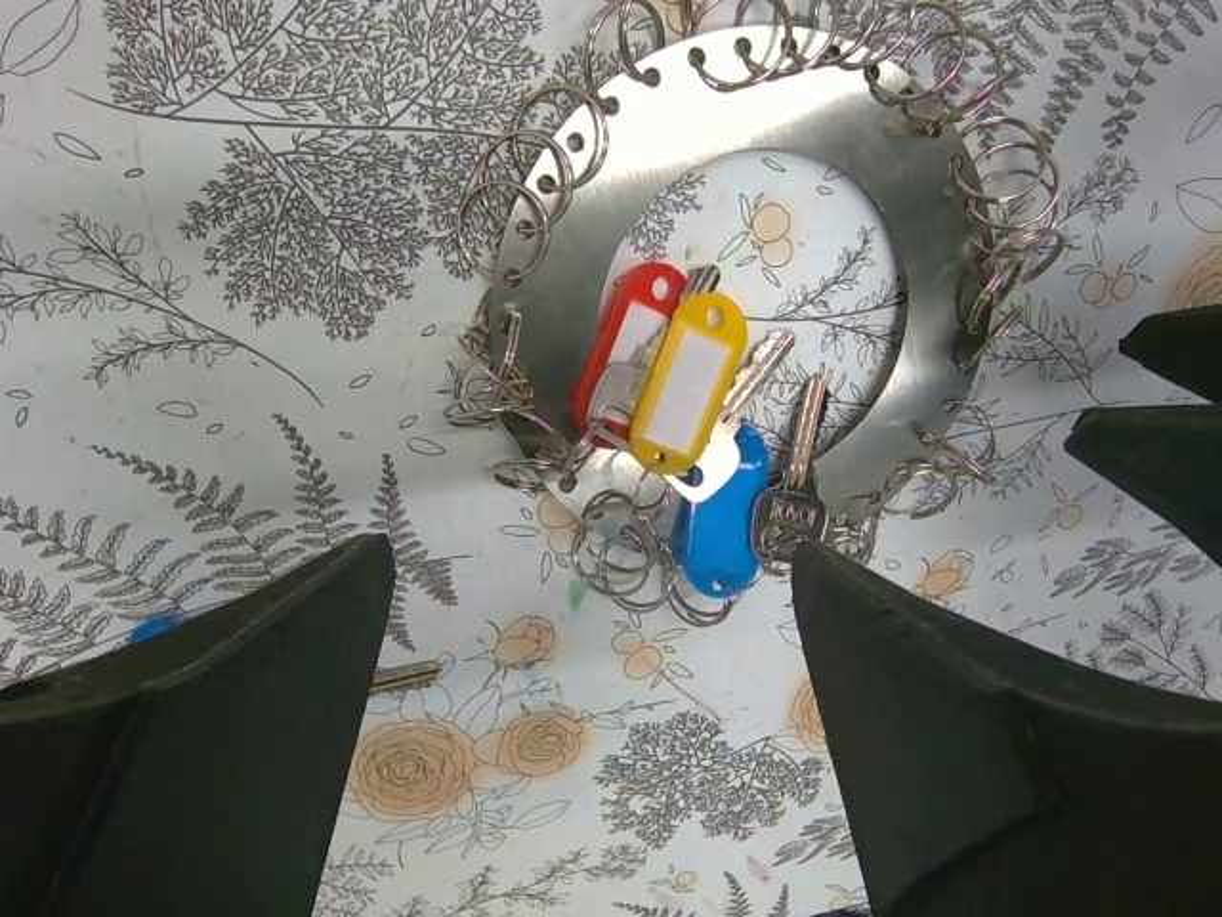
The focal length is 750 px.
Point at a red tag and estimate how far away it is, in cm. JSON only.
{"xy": [642, 306], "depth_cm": 18.8}
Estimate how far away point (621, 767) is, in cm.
25.0
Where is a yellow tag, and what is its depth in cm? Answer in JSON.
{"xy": [697, 362], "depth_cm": 19.2}
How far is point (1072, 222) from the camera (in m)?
0.209
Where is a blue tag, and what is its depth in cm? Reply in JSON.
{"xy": [711, 535], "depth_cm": 20.4}
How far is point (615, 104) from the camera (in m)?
0.171
